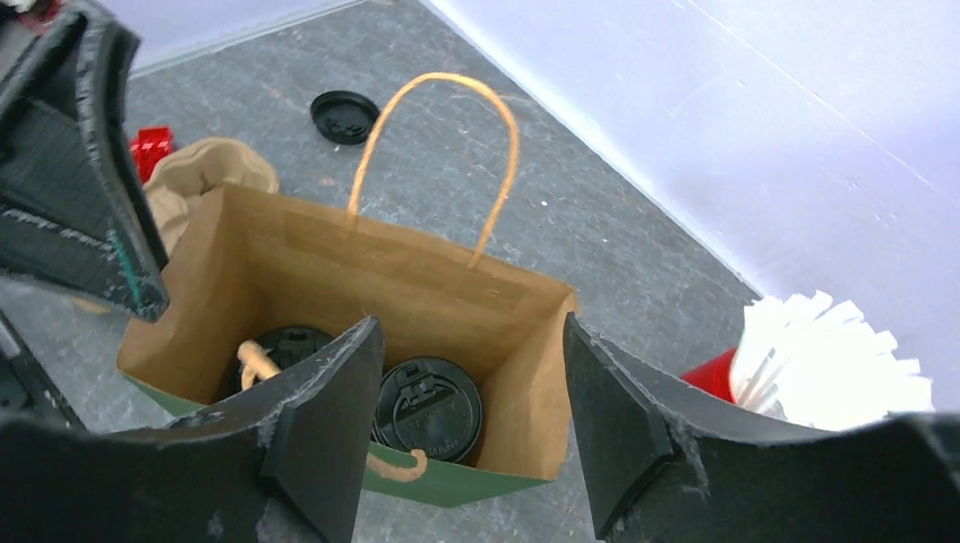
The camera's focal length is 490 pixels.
end effector approach distance the bag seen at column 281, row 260: 125 millimeters
gripper lateral delta to the bag: Left 126 millimeters
